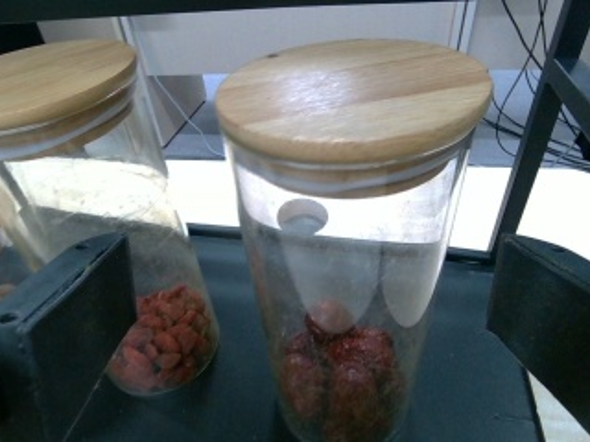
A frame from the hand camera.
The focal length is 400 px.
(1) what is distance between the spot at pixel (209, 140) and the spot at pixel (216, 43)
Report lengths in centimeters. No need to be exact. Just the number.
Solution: 42
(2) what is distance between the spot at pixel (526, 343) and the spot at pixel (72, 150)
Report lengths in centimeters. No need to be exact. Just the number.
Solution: 13
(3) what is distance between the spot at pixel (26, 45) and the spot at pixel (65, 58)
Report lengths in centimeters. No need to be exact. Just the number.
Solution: 132
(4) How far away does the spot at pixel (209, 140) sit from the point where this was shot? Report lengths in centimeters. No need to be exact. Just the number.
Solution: 177
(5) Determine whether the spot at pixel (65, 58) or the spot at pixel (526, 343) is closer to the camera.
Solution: spot at pixel (526, 343)
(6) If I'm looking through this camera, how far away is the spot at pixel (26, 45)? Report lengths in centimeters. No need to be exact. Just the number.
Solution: 114
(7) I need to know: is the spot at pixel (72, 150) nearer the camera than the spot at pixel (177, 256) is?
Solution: yep
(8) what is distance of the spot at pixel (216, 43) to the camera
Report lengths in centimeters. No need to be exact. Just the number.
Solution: 151
